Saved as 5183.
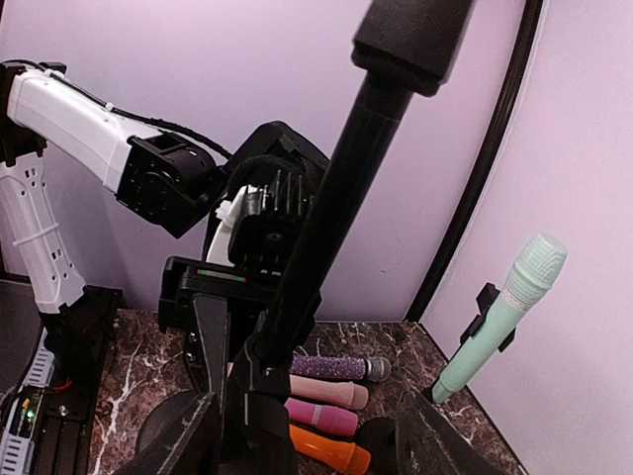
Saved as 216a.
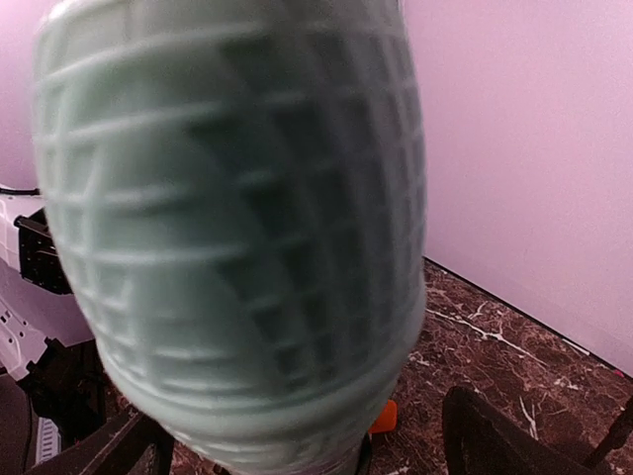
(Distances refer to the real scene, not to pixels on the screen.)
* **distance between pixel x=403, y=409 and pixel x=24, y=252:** 46.6 centimetres
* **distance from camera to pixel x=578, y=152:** 39.4 centimetres
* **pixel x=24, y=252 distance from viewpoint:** 21.2 centimetres
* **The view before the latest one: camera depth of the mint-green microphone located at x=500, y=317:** 28.2 centimetres
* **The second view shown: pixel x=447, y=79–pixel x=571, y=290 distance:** 45.6 centimetres
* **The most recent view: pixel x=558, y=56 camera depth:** 36.7 centimetres
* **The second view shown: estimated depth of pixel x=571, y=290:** 45.7 centimetres
